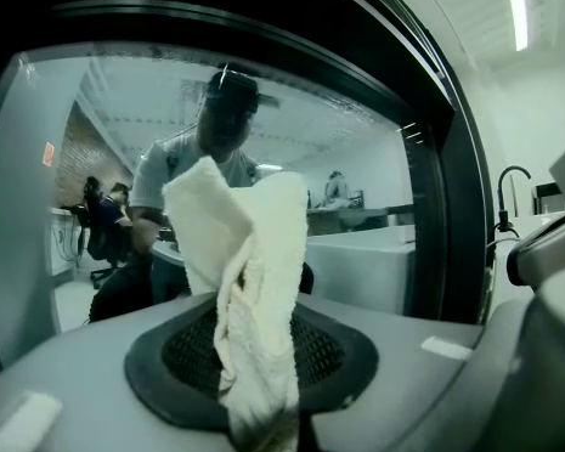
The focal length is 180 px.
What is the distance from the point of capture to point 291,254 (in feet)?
0.308

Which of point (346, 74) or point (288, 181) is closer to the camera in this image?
point (288, 181)

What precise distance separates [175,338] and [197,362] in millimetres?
31

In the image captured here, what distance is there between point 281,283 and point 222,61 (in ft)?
0.969

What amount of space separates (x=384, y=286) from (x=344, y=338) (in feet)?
1.932

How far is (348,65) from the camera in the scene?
217 mm

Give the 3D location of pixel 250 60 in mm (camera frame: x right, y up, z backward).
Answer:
(-36, 236, -198)

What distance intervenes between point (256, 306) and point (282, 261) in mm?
24

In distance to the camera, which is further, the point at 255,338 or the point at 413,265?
the point at 413,265

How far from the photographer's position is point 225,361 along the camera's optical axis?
0.087 meters

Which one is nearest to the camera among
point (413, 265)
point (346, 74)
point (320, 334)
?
point (320, 334)

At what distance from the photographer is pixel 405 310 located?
0.489m

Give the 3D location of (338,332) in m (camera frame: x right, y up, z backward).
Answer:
(0.023, -0.042, -0.069)

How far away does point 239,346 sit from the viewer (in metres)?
0.082

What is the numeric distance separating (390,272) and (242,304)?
58.5cm

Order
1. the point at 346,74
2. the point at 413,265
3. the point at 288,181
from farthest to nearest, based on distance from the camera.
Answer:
the point at 413,265 → the point at 346,74 → the point at 288,181

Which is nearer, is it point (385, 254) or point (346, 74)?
point (346, 74)

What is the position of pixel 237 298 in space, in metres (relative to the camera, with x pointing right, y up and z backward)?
(-0.019, -0.033, -0.079)

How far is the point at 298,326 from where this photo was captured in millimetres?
87

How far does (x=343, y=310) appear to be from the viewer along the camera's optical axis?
0.269ft

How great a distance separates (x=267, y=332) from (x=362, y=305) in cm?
65.9

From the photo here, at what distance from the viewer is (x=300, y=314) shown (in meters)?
0.085

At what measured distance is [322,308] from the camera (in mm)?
86
